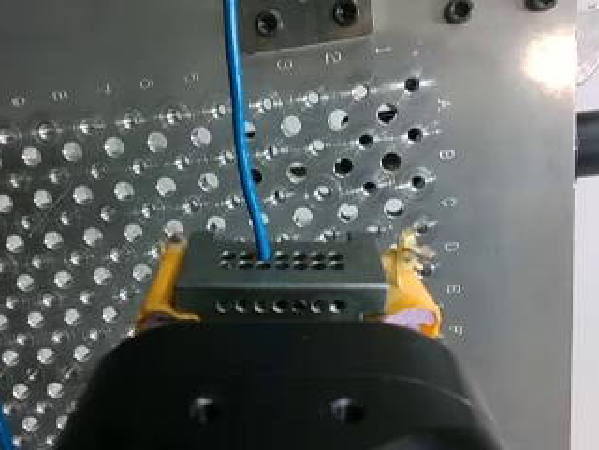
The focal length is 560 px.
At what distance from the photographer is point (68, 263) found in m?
0.272

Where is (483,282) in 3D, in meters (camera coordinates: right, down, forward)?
(0.082, 0.026, 0.255)

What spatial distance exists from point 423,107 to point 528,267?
0.277 feet

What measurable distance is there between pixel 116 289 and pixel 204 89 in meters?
0.108

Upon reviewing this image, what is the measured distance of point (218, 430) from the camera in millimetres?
69

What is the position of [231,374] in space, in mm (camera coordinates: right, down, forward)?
(-10, 21, 78)

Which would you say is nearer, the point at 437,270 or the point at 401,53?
the point at 401,53

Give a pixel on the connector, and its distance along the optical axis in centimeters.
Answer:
[274,269], 12.2 centimeters

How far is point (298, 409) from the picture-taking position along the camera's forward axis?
0.237 feet

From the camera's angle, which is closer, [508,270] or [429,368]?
[429,368]

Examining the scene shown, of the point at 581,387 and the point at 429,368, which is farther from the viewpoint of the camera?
the point at 581,387

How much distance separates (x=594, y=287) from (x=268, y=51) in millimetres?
202

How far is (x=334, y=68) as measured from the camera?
0.769ft

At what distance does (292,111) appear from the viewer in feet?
0.792

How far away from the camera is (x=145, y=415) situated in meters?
0.071

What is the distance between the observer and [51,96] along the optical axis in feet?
0.818

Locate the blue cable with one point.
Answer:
[234,120]

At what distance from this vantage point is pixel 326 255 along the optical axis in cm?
12.7

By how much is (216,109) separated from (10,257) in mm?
129
